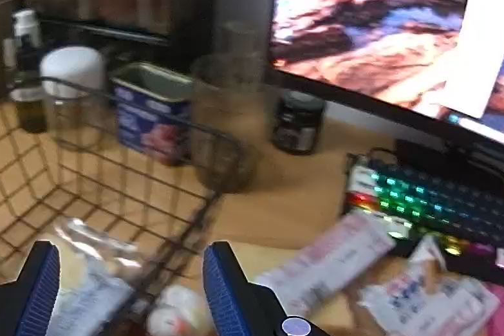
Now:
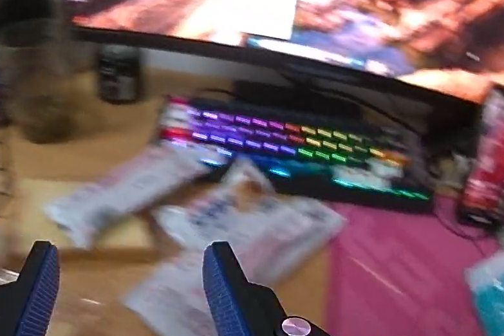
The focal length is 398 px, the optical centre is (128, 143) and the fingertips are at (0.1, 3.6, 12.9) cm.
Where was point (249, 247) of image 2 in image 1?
[437, 330]
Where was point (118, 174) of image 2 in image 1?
[322, 245]
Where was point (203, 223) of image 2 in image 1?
[399, 305]
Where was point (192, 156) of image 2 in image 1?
[382, 228]
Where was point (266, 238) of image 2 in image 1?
[449, 322]
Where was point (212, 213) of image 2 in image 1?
[406, 293]
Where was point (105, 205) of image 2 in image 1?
[318, 282]
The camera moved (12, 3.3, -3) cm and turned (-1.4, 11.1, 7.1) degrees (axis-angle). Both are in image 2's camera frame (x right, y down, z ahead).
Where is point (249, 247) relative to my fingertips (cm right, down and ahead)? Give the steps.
In image 1: (437, 330)
Lens distortion: too large to triangulate
Depth ~ 29.2 cm
Right of the camera ~ 9.4 cm
Down from the camera ~ 8.1 cm
From the fingertips = (right, down, depth) - fingertips = (9.4, 8.1, 29.2) - (0.1, 3.6, 12.9) = (9.3, 4.5, 16.3) cm
Between the fingers? no
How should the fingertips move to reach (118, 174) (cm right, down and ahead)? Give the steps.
In image 1: (322, 245)
Lens distortion: too large to triangulate
Depth ~ 35.3 cm
Right of the camera = (x - centre x) * depth / focal length = (118 - 128) * 35.3 / 398 = -0.9 cm
Down from the camera = (y - centre y) * depth / focal length = (174 - 143) * 35.3 / 398 = 2.7 cm
From the fingertips = (right, down, depth) - fingertips = (-0.9, 2.7, 35.3) - (0.1, 3.6, 12.9) = (-1.0, -0.9, 22.4) cm
Between the fingers? no
